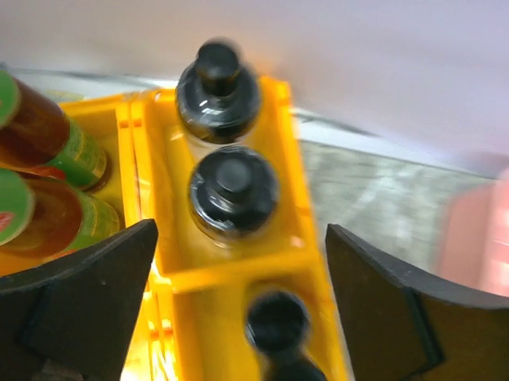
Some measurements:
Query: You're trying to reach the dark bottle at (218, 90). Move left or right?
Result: Left
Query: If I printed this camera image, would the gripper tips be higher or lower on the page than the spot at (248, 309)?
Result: Higher
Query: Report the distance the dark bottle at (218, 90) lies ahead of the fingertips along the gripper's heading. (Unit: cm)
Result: About 8.1 centimetres
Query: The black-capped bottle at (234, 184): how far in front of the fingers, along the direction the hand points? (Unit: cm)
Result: About 2.6 centimetres
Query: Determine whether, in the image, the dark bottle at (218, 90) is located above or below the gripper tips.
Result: Above
